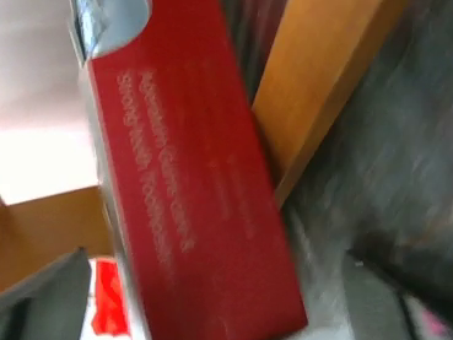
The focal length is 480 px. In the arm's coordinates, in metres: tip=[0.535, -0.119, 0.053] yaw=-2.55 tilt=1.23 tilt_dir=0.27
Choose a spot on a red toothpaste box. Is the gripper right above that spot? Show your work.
Red toothpaste box: at (208, 276)
Where the gripper would land: (332, 233)
Offset right in the picture ≈ 0.024 m, after correcting for the viewing angle (in raw pixels, the point is left of the landing spot)
Offset up in the picture ≈ 0.018 m, after correcting for the viewing angle (in raw pixels, the point is below the landing spot)
Picture right, in the arm's axes = (cos(yaw), sin(yaw)) = (cos(-2.55), sin(-2.55)) = (-0.830, -0.558)
Picture up, in the arm's axes = (-sin(yaw), cos(yaw)) = (0.558, -0.830)
Move = offset right × picture right + offset up × picture up = 0.024 × (-0.830, -0.558) + 0.018 × (0.558, -0.830) = (-0.010, -0.028) m
Target = tip + move = (0.535, -0.119) + (-0.010, -0.028) = (0.525, -0.147) m
Length of the move = √((-0.010)² + (-0.028)²) = 0.030 m
Lined up (within 0.02 m)? 0.030 ≥ 0.02, so no
